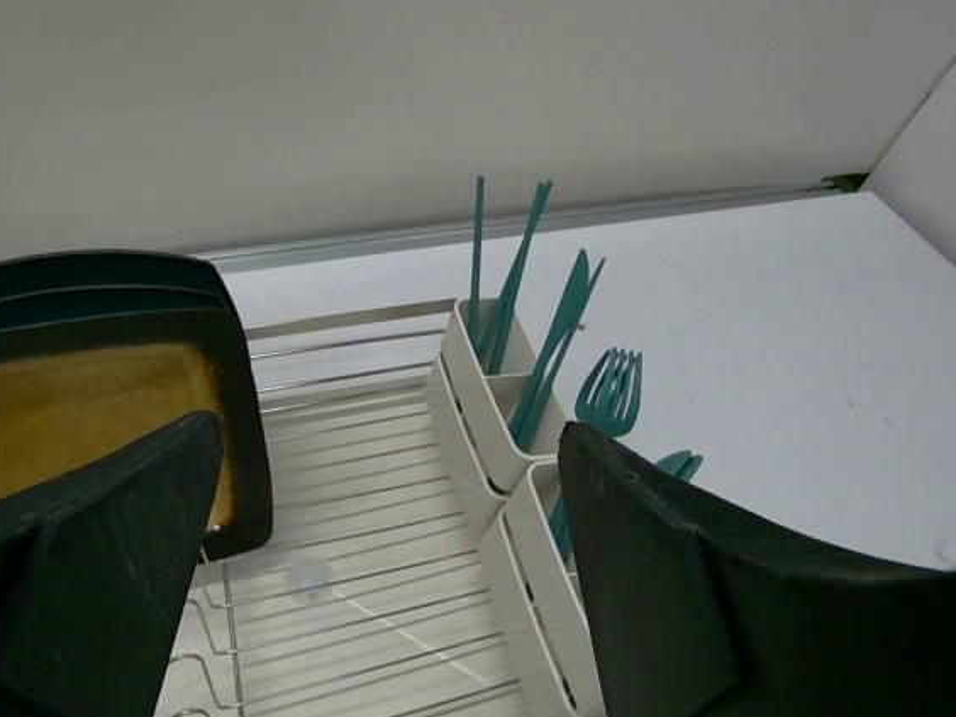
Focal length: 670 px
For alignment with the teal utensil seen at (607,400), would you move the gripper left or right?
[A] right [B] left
[A]
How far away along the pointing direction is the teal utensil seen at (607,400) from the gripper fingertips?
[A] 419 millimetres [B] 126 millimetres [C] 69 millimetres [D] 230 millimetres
[B]
